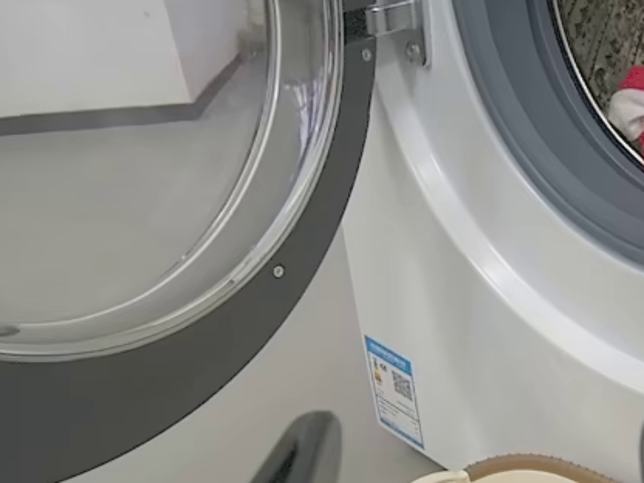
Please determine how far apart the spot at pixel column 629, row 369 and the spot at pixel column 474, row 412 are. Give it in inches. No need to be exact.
7 inches

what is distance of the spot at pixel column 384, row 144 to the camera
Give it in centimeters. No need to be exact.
57 centimeters

